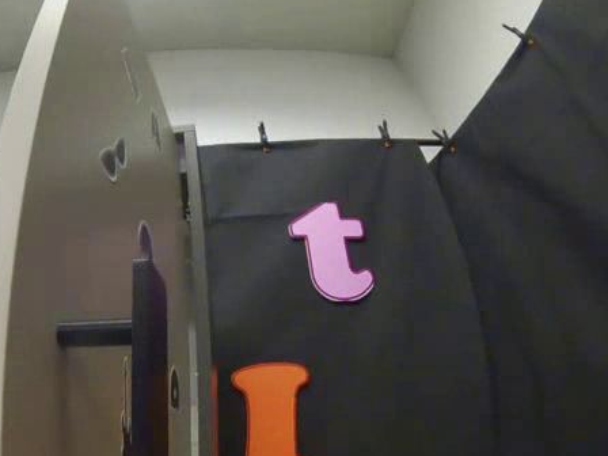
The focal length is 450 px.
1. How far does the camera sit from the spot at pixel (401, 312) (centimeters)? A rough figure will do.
95cm
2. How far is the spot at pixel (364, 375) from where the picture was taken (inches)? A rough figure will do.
34in
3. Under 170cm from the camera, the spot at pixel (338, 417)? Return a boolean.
true
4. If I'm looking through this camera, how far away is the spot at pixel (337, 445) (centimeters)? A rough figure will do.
78cm
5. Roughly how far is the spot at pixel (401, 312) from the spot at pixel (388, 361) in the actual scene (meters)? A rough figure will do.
0.13m
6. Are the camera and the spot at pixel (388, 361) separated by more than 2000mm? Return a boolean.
false
